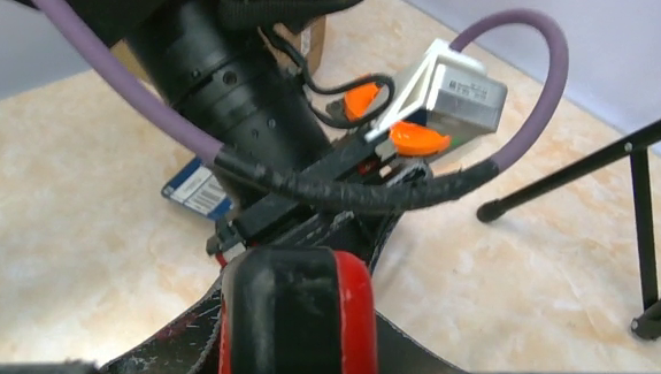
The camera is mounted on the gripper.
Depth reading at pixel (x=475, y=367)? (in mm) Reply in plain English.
I'd estimate 380 mm.
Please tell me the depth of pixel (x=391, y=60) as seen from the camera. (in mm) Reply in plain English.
654 mm.
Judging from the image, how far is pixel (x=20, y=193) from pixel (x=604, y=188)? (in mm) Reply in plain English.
It comes to 582 mm.
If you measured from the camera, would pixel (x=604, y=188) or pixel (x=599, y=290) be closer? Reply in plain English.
The nearer one is pixel (x=599, y=290).
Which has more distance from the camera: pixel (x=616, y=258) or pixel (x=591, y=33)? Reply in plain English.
Farther: pixel (x=591, y=33)
